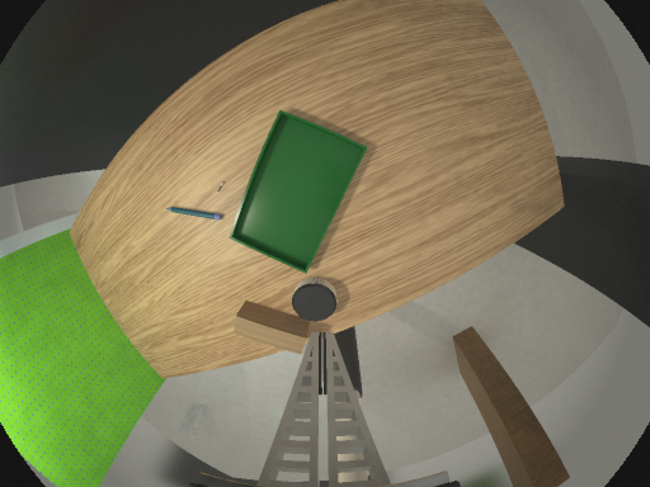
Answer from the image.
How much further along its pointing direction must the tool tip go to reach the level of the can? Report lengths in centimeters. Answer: About 23.7cm.
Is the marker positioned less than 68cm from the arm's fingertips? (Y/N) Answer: Y.
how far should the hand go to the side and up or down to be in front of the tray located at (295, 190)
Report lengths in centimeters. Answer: Left: 4.6cm, then up: 2.1cm.
